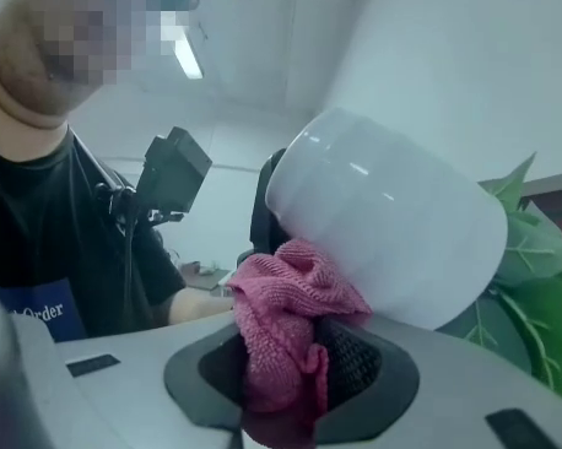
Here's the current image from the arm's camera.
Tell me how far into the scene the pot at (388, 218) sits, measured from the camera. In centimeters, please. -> 8.9 cm from the camera.
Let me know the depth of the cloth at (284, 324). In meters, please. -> 0.083 m from the camera.
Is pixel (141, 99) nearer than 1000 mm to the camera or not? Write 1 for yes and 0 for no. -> 0
